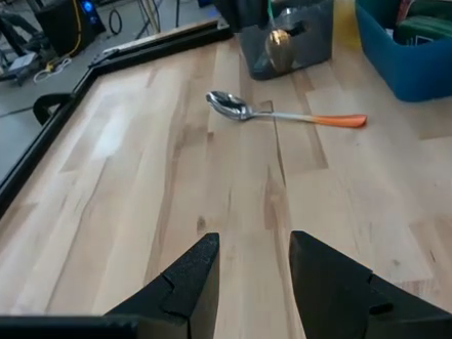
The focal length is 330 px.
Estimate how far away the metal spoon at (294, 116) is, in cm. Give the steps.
Actual span ≈ 19.4 cm
Opposite edges: (208, 102), (359, 127)
Span in the image = √((359 − 208)² + (127 − 102)²) = 153 px
Depth = focal length × actual span / span in the image = 330 × 19.4 / 153 = 41.8 cm
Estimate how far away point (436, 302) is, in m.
0.210
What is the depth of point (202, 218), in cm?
32.4
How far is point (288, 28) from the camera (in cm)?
44.1
